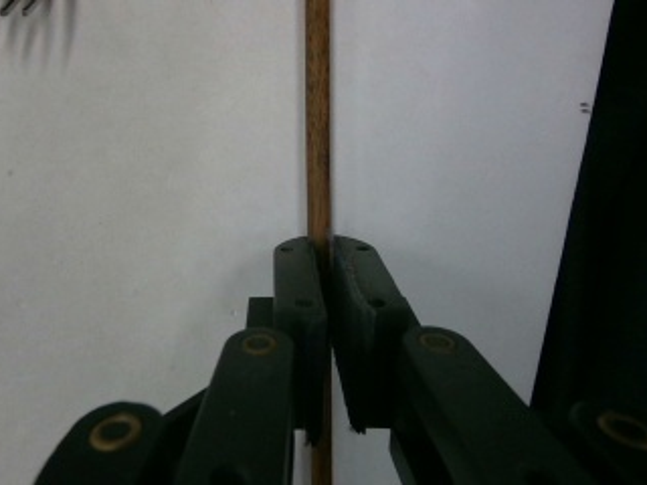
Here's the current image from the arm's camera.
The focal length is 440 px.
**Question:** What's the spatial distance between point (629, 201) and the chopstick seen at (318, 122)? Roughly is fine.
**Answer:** 0.08 m

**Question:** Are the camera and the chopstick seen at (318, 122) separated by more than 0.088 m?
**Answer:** yes

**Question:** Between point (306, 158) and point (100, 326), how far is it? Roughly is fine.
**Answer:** 0.07 m

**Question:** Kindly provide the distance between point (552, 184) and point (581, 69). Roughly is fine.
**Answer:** 0.03 m

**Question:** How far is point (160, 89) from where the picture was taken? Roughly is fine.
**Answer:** 0.11 m

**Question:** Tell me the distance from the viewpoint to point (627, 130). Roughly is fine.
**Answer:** 0.12 m

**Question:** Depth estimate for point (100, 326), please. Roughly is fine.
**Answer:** 0.11 m

